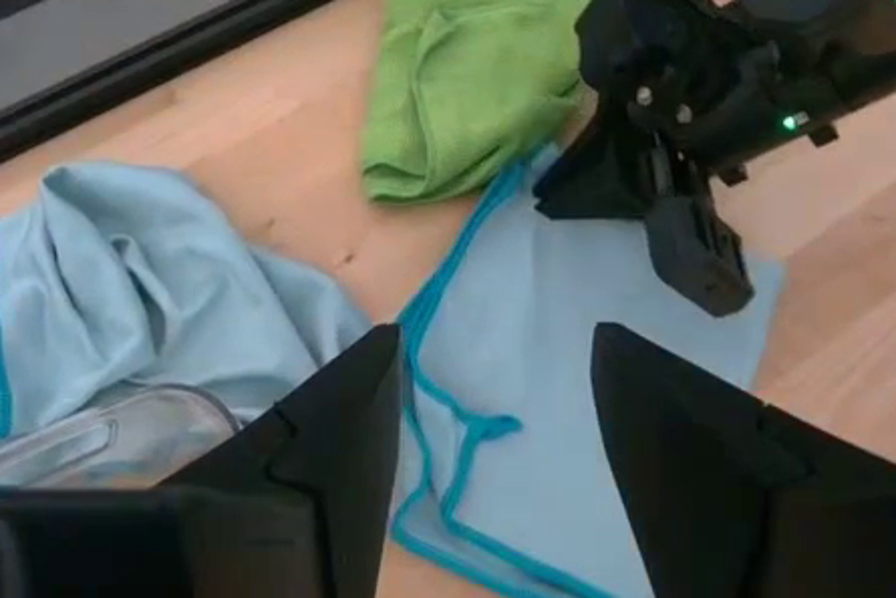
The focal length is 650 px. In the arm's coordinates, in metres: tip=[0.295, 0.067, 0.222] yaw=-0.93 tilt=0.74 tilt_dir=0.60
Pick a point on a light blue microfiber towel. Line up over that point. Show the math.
Light blue microfiber towel: pixel (133, 296)
Where the gripper would land: (446, 459)
Offset right in the image ≈ -0.156 m
Offset up in the image ≈ 0.074 m
Image right, in the arm's axes = (cos(yaw), sin(yaw)) = (cos(-0.93), sin(-0.93)) = (0.598, -0.802)
Image up, in the arm's axes = (-sin(yaw), cos(yaw)) = (0.802, 0.598)
Move = offset right × image right + offset up × image up = -0.156 × (0.598, -0.802) + 0.074 × (0.802, 0.598) = (-0.034, 0.169) m
New position = tip + move = (0.295, 0.067) + (-0.034, 0.169) = (0.261, 0.236) m
Length of the move = √((-0.034)² + 0.169²) = 0.172 m
Lined up already (within 0.02 m)? 0.172 ≥ 0.02, so no
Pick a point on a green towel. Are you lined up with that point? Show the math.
Green towel: pixel (478, 83)
Where the gripper would land: (446, 459)
Offset right in the image ≈ 0.018 m
Offset up in the image ≈ 0.207 m
Image right, in the arm's axes = (cos(yaw), sin(yaw)) = (cos(-0.93), sin(-0.93)) = (0.598, -0.802)
Image up, in the arm's axes = (-sin(yaw), cos(yaw)) = (0.802, 0.598)
Move = offset right × image right + offset up × image up = 0.018 × (0.598, -0.802) + 0.207 × (0.802, 0.598) = (0.177, 0.109) m
New position = tip + move = (0.295, 0.067) + (0.177, 0.109) = (0.472, 0.176) m
Length of the move = √(0.177² + 0.109²) = 0.208 m
Lined up (within 0.02 m)? 0.208 ≥ 0.02, so no
